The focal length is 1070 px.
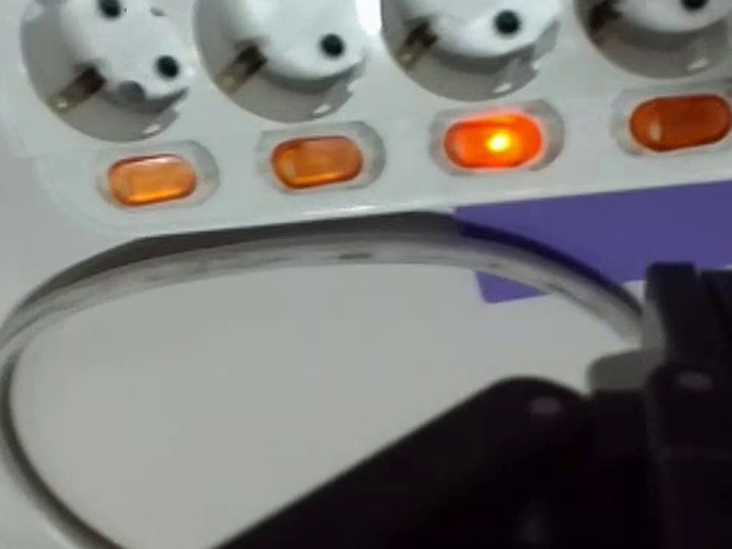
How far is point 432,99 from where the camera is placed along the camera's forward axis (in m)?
0.23

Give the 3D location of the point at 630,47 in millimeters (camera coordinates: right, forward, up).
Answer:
(57, 224, 49)

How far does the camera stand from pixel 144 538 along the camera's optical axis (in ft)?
1.28

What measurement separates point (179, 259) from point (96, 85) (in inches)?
2.28

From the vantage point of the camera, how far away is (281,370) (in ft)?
1.11

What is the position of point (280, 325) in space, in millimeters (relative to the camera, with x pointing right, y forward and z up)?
(-25, 327, -15)

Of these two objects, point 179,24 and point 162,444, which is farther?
point 162,444

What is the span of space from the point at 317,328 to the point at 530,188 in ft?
0.34

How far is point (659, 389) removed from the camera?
124 mm

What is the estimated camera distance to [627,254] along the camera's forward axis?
283mm

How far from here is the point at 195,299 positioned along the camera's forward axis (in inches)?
12.97

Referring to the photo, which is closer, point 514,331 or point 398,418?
point 514,331

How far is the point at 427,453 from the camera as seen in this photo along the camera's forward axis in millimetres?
112

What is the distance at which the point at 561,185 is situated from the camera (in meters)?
0.24

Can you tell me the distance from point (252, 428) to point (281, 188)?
12.0 cm

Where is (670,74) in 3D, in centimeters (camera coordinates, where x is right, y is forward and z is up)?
(6.4, 21.7, 4.2)

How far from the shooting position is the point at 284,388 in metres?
0.34

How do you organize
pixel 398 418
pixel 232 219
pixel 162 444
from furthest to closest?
pixel 162 444 → pixel 398 418 → pixel 232 219

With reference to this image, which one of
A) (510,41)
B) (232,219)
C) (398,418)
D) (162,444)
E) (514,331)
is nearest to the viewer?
(510,41)

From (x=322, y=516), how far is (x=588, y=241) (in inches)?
7.61

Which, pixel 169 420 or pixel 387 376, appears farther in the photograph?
pixel 169 420

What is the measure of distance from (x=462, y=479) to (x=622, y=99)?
0.452 ft

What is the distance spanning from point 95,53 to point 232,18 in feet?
0.13
